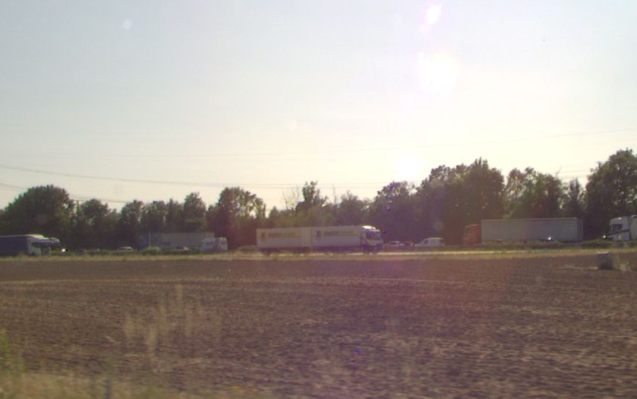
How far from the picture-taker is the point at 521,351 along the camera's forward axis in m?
12.1

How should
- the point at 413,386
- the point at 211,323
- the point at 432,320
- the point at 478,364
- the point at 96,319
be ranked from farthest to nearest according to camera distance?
1. the point at 96,319
2. the point at 211,323
3. the point at 432,320
4. the point at 478,364
5. the point at 413,386

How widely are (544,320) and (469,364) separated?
17.9 ft

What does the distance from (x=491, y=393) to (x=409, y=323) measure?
6955 mm

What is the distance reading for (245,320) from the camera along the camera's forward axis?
17.7m

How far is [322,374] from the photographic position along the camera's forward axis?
10824mm

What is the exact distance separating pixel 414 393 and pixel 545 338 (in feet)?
16.3

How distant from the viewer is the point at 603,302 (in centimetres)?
1926

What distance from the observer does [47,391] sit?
24.7 ft

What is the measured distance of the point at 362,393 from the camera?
9.21 meters

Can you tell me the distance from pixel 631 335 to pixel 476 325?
10.1ft

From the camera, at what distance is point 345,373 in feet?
35.3

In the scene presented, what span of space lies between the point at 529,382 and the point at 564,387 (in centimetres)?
49

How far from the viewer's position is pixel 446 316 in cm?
1687

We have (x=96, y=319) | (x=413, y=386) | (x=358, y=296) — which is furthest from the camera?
(x=358, y=296)

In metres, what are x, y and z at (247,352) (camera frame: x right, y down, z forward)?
(-1.18, 2.48, 12.98)

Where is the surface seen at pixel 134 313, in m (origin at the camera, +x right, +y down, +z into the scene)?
(-4.63, 2.80, 19.76)

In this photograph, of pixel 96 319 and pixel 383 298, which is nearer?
pixel 96 319

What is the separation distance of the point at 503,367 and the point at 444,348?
191 cm

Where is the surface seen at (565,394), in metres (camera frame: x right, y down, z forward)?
(2.95, 2.23, 8.91)

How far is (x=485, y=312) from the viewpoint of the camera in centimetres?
1730

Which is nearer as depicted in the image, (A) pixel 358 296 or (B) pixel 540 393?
(B) pixel 540 393

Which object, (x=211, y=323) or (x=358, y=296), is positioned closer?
(x=211, y=323)
